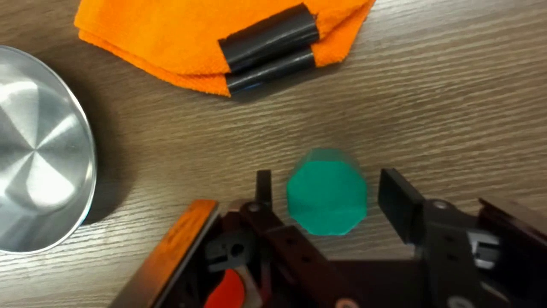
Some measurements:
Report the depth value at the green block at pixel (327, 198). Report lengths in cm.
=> The depth is 16.6cm.
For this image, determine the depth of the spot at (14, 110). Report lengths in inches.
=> The spot at (14, 110) sits about 8.9in away.
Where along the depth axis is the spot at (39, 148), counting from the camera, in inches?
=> It's 9.0in away.
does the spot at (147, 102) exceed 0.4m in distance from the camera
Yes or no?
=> No
